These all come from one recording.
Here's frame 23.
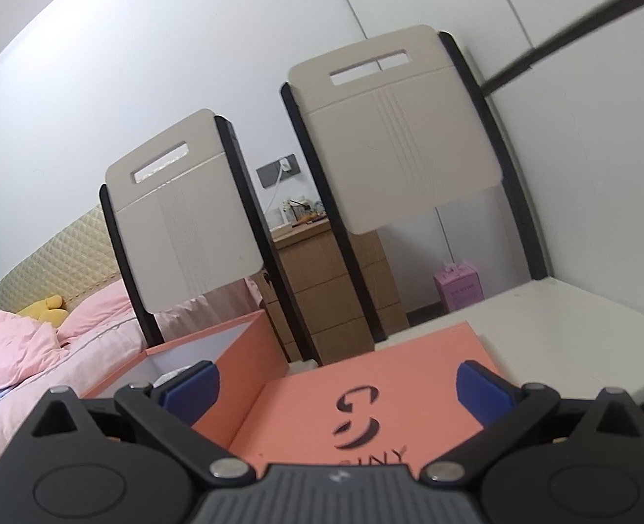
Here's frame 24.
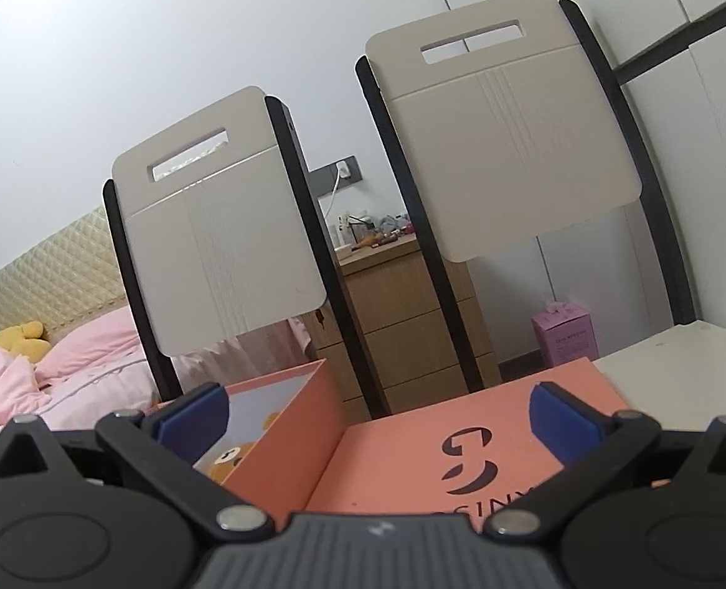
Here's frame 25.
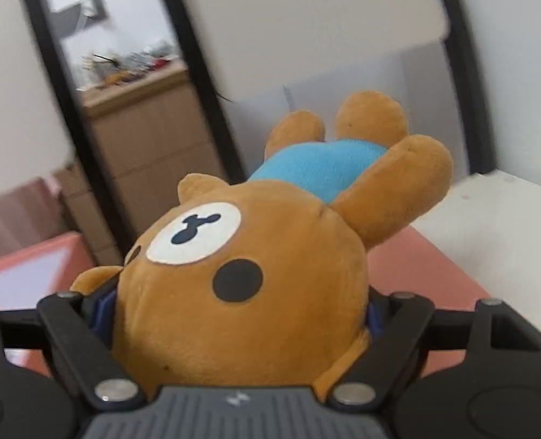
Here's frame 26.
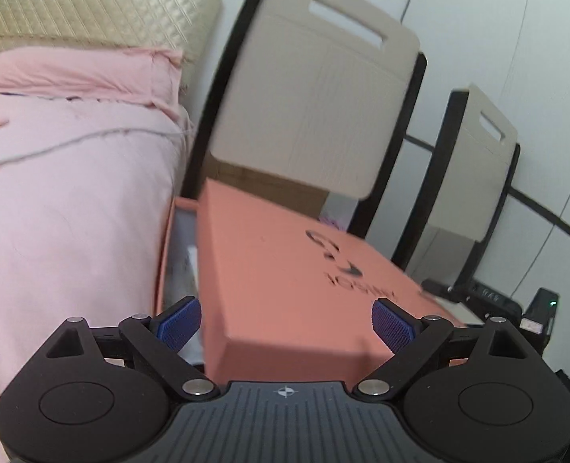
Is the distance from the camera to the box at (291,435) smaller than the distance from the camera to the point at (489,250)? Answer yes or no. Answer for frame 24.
yes

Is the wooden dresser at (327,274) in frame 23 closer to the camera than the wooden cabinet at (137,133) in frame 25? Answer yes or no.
no

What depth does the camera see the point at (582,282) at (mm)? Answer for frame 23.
462

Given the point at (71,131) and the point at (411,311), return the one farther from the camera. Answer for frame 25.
point at (71,131)

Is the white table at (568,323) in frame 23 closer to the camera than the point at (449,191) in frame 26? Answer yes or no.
yes

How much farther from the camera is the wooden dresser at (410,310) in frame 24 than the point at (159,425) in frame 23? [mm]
1002

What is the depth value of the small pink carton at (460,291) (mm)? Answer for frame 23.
1194

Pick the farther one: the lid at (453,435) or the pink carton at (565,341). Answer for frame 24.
pink carton

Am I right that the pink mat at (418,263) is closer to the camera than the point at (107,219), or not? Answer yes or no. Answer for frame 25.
yes

